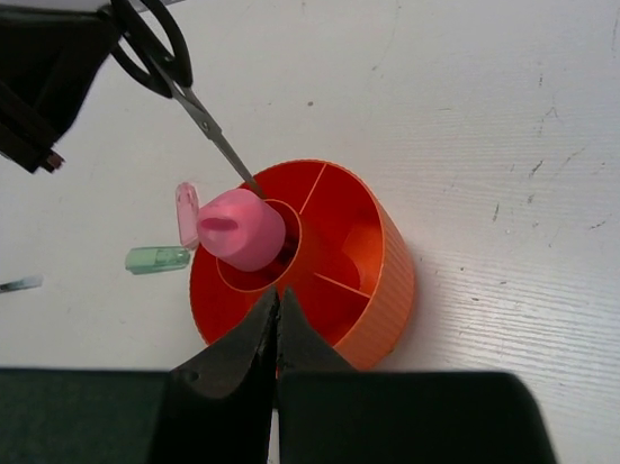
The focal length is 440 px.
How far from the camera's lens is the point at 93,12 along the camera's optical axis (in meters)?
0.252

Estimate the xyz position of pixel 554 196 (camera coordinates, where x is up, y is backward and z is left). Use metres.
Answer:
(0.026, -0.320, -0.176)

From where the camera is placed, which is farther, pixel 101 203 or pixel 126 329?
pixel 101 203

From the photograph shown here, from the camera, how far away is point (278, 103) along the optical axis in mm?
496

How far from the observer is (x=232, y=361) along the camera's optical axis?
8.4 cm

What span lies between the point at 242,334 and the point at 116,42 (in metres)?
0.236

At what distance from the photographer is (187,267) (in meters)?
0.460

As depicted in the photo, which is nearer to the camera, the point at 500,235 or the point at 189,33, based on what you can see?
the point at 500,235

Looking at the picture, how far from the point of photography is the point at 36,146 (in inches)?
8.68

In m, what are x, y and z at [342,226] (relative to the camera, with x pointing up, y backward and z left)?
(0.004, -0.342, -0.025)

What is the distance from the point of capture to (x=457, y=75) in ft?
1.316

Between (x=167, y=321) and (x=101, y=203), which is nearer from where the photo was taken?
(x=167, y=321)

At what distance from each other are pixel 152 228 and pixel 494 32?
0.406 m

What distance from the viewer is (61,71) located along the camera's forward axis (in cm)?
23.7

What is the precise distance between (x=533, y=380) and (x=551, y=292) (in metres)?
0.059

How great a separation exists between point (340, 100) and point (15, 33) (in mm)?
302

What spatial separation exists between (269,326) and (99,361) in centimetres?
43.4

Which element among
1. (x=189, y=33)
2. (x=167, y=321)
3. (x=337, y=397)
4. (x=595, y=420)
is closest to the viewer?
(x=337, y=397)

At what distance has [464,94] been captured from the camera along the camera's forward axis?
1.277ft

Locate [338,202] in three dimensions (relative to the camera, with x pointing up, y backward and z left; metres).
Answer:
(0.021, -0.323, -0.020)

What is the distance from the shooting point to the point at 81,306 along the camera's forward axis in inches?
20.23

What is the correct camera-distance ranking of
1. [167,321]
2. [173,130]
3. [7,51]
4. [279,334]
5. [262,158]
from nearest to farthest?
[279,334] < [7,51] < [167,321] < [262,158] < [173,130]

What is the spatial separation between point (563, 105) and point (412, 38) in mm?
165
